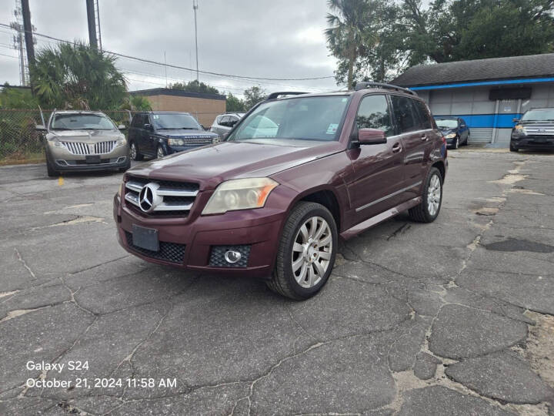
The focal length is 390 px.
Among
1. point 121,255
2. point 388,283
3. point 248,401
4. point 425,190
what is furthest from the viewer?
point 425,190

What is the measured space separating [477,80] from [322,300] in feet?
71.4

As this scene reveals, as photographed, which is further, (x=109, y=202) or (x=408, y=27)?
(x=408, y=27)

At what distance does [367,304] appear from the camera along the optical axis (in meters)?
2.97

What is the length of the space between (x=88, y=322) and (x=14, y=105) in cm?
1429

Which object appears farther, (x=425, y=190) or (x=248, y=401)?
(x=425, y=190)

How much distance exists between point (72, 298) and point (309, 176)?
2.13m

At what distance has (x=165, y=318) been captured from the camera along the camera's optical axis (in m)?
2.80

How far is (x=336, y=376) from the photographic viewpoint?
2.17m

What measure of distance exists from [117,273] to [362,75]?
3500 cm

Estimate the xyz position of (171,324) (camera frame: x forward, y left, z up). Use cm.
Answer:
(271, 73, -81)

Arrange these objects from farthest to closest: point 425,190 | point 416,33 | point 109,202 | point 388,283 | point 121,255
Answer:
point 416,33 > point 109,202 > point 425,190 > point 121,255 > point 388,283

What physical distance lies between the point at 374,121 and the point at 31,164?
1274 cm

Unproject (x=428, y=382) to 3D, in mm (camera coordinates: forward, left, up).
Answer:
(2109, -823, -944)

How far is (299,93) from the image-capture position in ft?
14.6

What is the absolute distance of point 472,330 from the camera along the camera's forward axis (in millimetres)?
2596

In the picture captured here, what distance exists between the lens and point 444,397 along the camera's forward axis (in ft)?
6.54

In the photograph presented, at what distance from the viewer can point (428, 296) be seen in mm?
3088

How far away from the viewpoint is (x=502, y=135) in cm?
2091

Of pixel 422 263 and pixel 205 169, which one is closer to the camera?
pixel 205 169

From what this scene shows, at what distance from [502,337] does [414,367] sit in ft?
2.41

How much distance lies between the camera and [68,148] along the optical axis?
9172 millimetres

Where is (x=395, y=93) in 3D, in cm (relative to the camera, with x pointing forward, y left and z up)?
(461, -140, 135)
